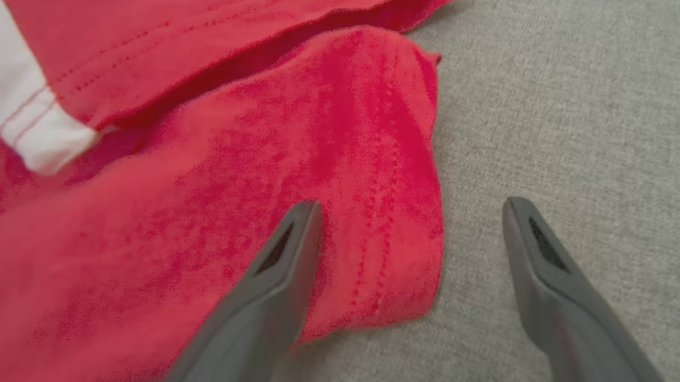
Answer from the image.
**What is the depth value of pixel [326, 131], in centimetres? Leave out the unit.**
11.5

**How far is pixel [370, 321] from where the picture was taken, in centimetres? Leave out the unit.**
10.4

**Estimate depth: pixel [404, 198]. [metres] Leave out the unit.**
0.107

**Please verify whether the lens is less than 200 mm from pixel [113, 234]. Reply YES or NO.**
YES

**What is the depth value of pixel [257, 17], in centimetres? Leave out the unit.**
12.9

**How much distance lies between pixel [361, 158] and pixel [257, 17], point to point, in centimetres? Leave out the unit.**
5.1

